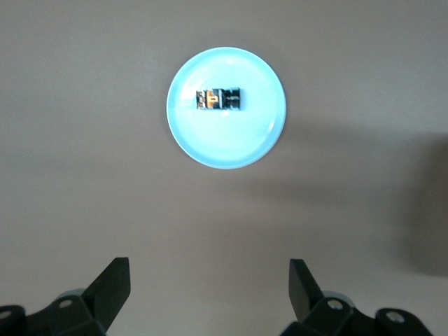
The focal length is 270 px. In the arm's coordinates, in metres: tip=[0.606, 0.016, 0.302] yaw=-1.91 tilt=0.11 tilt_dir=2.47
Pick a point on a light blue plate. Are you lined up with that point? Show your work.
Light blue plate: pixel (225, 139)
Going straight down, the gripper lands at: (226, 173)
Error right in the image: about -0.001 m
Error up in the image: about 0.058 m
Image right, in the arm's axes = (cos(yaw), sin(yaw)) = (cos(-1.91), sin(-1.91)) = (-0.333, -0.943)
Image up, in the arm's axes = (-sin(yaw), cos(yaw)) = (0.943, -0.333)
Move = error right * image right + error up * image up = -0.001 * (-0.333, -0.943) + 0.058 * (0.943, -0.333) = (0.055, -0.018) m
New position = tip + move = (0.606, 0.016) + (0.055, -0.018) = (0.661, -0.002) m
Length of the move = sqrt(0.055^2 + (-0.018)^2) = 0.058 m
Lined up (within 0.02 m)? 0.058 >= 0.02, so no
